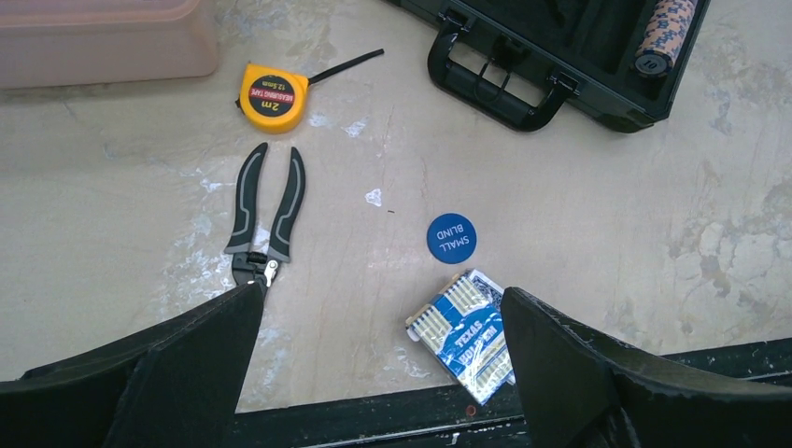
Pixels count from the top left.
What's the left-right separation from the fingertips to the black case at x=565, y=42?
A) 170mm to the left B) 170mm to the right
B
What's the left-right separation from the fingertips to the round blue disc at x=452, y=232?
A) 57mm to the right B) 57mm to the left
A
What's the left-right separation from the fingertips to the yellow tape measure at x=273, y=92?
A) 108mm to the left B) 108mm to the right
A
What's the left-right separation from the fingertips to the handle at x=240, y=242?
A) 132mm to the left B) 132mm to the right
A
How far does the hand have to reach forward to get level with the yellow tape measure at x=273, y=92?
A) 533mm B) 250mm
B
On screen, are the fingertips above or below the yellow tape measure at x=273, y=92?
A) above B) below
B
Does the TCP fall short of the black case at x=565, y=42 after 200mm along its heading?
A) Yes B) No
A
